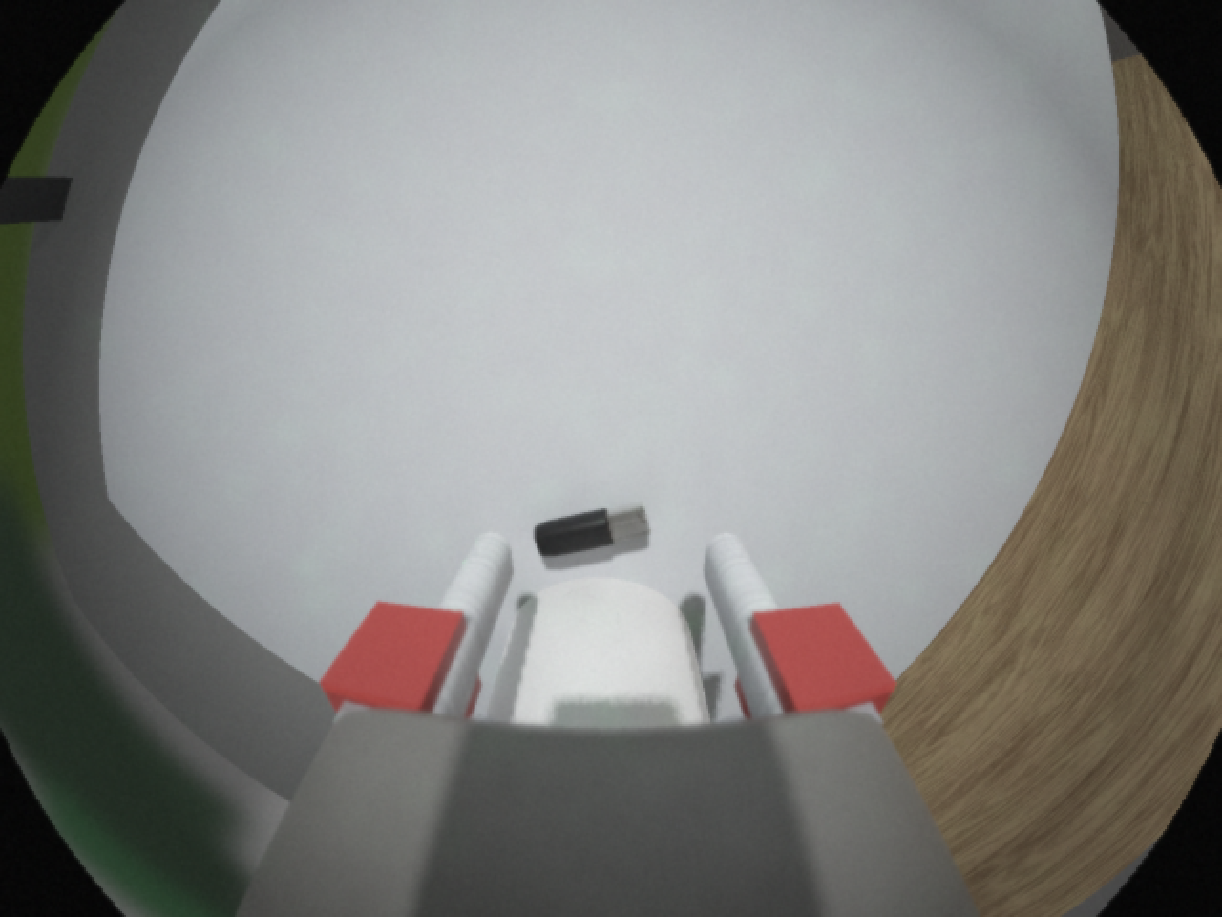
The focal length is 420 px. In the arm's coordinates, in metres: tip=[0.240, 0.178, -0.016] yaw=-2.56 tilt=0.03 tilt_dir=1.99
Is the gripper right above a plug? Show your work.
Plug: at (590, 530)
Going straight down, the gripper lands at: (609, 502)
Error right in the picture ≈ -0.006 m
Error up in the picture ≈ -0.006 m
Picture right, in the arm's axes = (cos(yaw), sin(yaw)) = (cos(-2.56), sin(-2.56)) = (-0.836, -0.549)
Picture up, in the arm's axes = (-sin(yaw), cos(yaw)) = (0.549, -0.836)
Move = error right · picture right + error up · picture up = -0.006 · (-0.836, -0.549) + (-0.006) · (0.549, -0.836) = (0.002, 0.008) m
Target = tip + move = (0.240, 0.178) + (0.002, 0.008) = (0.242, 0.186) m
Length of the move = √(0.002² + 0.008²) = 0.008 m
Lined up (within 0.02 m)? 0.008 < 0.02, so yes
